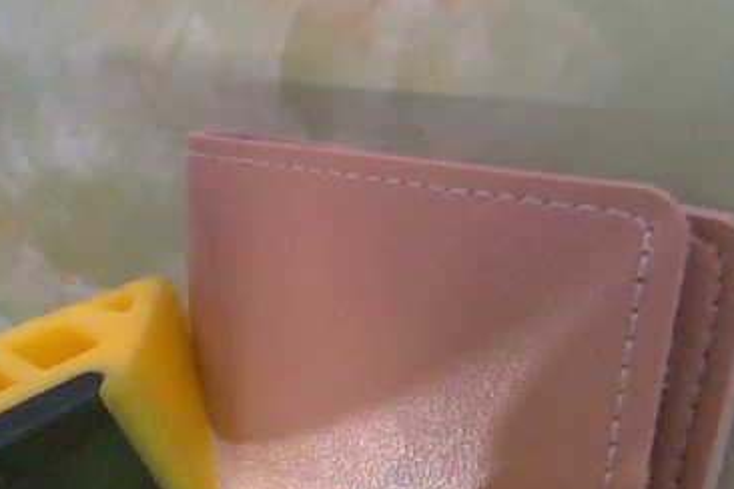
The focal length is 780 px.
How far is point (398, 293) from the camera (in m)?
0.098
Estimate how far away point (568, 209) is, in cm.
8.4
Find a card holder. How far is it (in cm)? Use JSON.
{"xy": [494, 353], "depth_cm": 9.1}
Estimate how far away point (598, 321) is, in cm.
8.3
